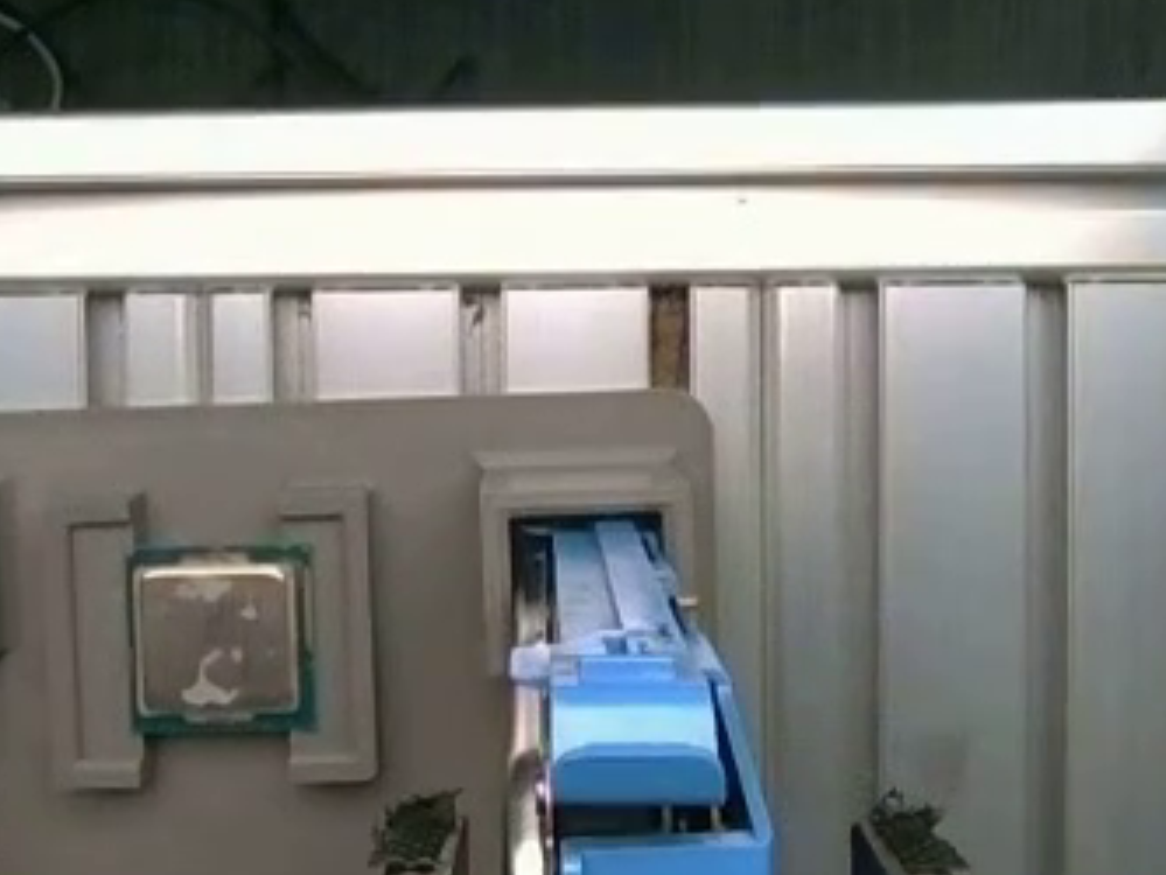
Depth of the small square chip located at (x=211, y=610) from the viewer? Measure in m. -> 0.273 m.
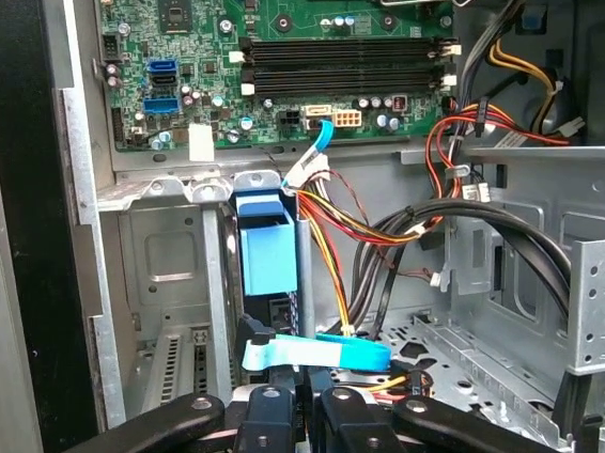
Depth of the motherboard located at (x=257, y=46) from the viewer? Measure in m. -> 0.285 m.
